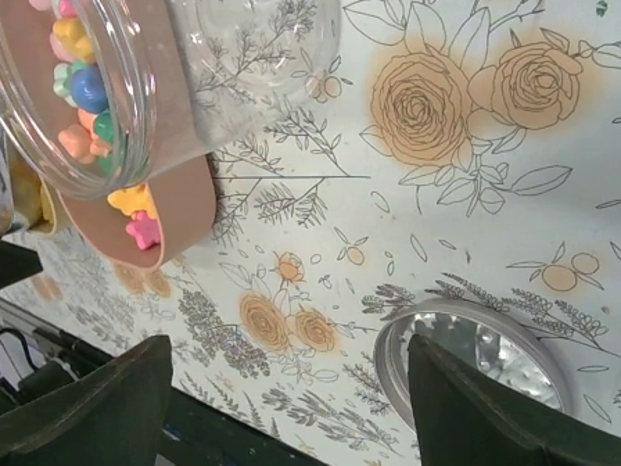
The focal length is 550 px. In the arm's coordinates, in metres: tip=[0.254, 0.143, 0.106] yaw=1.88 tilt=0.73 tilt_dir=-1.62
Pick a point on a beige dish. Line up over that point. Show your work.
Beige dish: pixel (183, 190)
Spot straight below the gripper: (451, 215)
Error right in the image: about -0.126 m
Error up in the image: about -0.021 m, ignoring height (the point only appears above the landing spot because of the viewpoint)
Image right, in the arm's axes = (cos(yaw), sin(yaw)) = (cos(1.88), sin(1.88)) = (-0.304, 0.953)
Image up, in the arm's axes = (-sin(yaw), cos(yaw)) = (-0.953, -0.304)
Move = error right * image right + error up * image up = -0.126 * (-0.304, 0.953) + (-0.021) * (-0.953, -0.304) = (0.058, -0.114) m
Goal = tip + move = (0.254, 0.143) + (0.058, -0.114) = (0.312, 0.029) m
Length of the move = sqrt(0.058^2 + (-0.114)^2) = 0.128 m
Lined up to begin with (within 0.02 m)? 0.128 >= 0.02, so no
